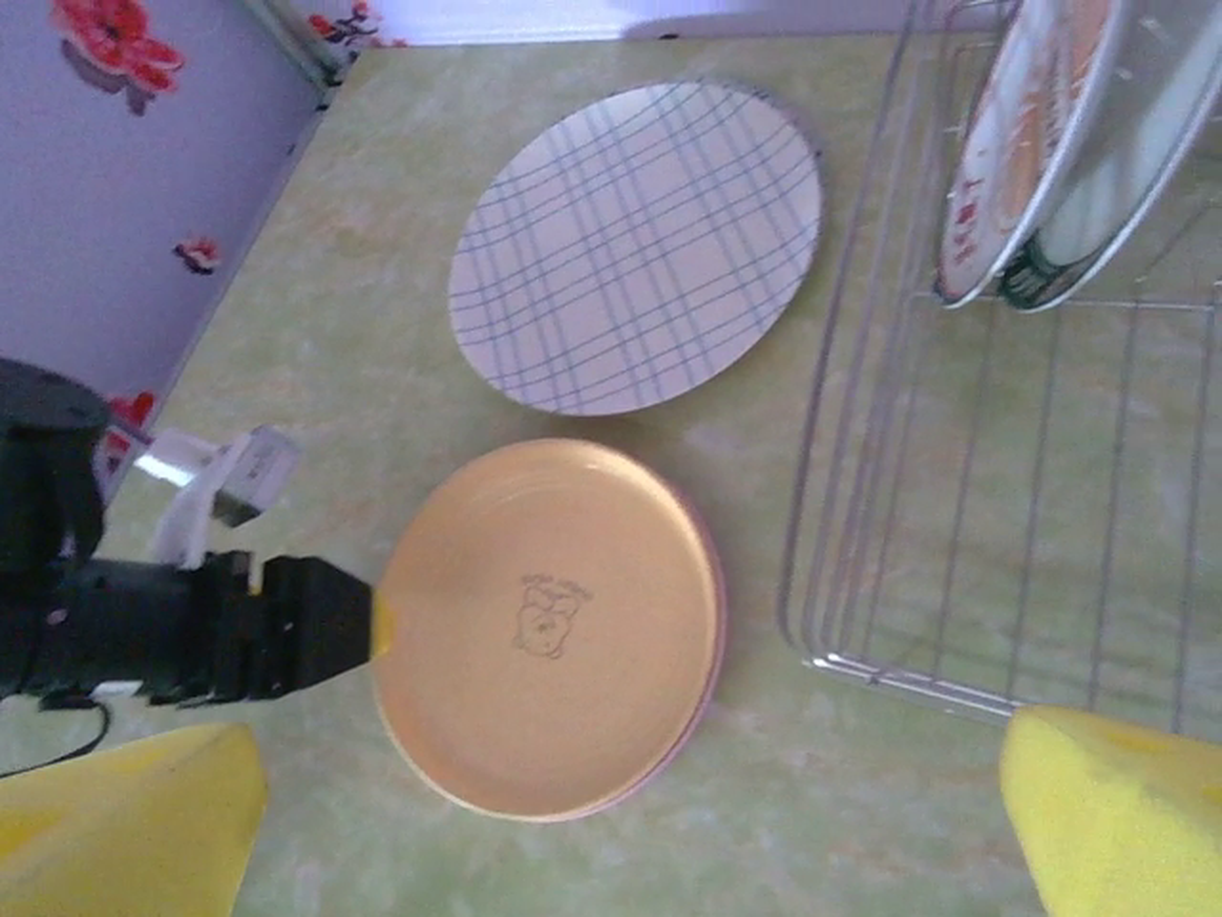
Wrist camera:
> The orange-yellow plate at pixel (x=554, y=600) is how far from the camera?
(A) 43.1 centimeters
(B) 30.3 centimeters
(A) 43.1 centimeters
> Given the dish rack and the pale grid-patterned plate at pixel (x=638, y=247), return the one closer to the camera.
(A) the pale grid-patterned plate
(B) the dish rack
(B) the dish rack
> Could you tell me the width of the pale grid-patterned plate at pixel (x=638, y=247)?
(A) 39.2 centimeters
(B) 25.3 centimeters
(B) 25.3 centimeters
